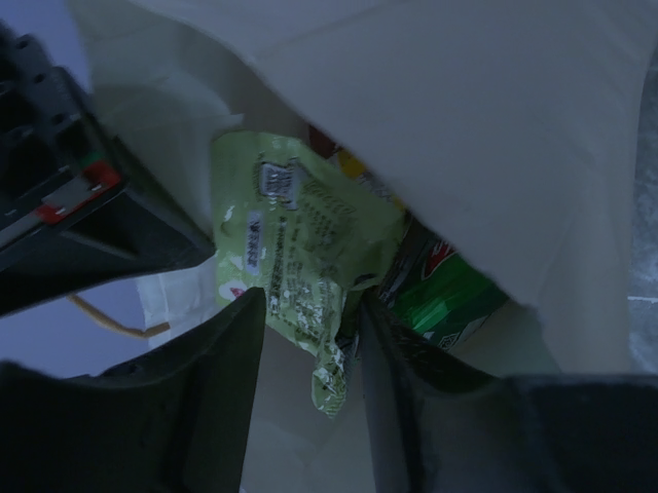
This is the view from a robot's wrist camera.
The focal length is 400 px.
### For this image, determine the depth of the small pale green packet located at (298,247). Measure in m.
about 0.141 m

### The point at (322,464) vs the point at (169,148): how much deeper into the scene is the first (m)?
about 0.105 m

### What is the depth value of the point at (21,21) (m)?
about 0.406 m

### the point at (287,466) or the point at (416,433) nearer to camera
the point at (416,433)

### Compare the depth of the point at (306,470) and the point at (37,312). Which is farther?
the point at (37,312)

